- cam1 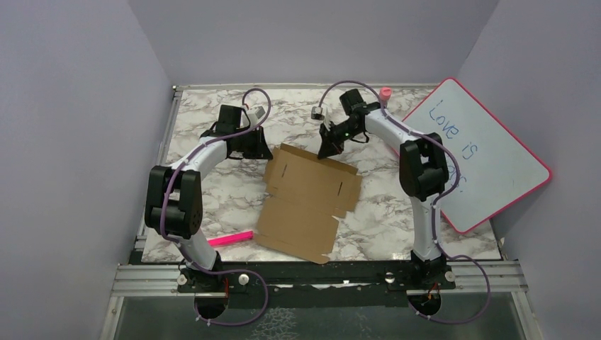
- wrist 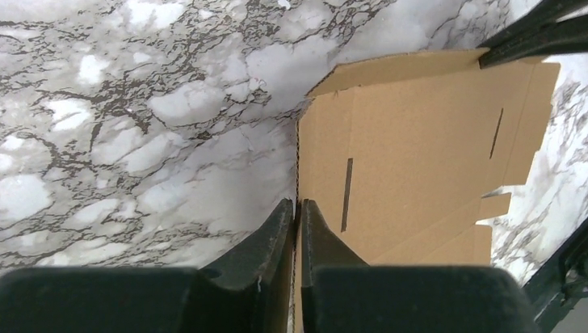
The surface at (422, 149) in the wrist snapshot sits 10 inches from the camera.
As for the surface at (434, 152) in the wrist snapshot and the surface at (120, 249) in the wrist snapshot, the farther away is the surface at (434, 152) in the wrist snapshot.
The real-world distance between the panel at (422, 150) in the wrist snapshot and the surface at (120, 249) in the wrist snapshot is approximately 8 inches.
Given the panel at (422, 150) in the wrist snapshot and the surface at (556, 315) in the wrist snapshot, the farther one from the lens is the surface at (556, 315) in the wrist snapshot.
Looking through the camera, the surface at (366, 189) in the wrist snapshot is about 9 inches away.
